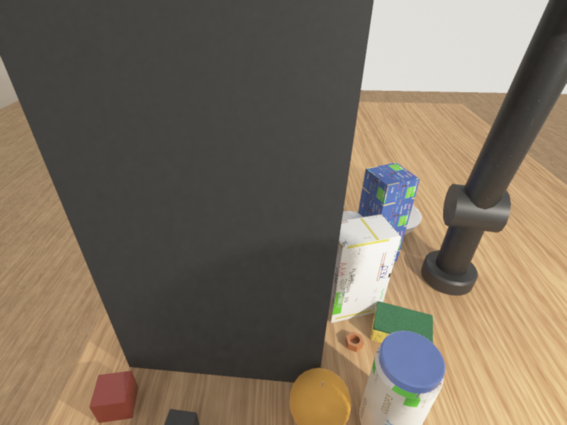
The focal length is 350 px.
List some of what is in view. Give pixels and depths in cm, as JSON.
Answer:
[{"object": "block", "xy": [114, 397], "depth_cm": 45.7}, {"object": "box", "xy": [362, 266], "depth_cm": 54.7}, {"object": "jar", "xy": [402, 381], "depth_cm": 37.0}, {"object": "sponge", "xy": [400, 321], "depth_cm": 57.6}]

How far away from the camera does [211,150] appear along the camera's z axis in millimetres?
314

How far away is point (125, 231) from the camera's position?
0.378 meters

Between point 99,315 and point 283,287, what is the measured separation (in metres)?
1.602

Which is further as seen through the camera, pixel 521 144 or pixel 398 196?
pixel 398 196

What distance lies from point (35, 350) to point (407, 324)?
5.415 feet

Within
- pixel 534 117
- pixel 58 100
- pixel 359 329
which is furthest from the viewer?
pixel 359 329

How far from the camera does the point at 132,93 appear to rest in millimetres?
290

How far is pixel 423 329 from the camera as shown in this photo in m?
0.564

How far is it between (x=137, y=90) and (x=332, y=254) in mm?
239

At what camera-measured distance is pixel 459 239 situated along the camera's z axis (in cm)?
61.9

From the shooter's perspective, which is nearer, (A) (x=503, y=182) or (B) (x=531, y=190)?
(A) (x=503, y=182)

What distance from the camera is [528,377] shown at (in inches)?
21.15

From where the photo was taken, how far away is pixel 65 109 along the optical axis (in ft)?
0.994

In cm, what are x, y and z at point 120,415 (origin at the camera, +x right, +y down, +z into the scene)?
(-21.6, 27.0, 46.9)

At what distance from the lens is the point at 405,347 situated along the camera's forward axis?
0.402 m

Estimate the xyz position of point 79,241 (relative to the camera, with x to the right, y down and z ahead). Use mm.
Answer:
(-227, 32, 392)

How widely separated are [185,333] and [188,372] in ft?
0.313
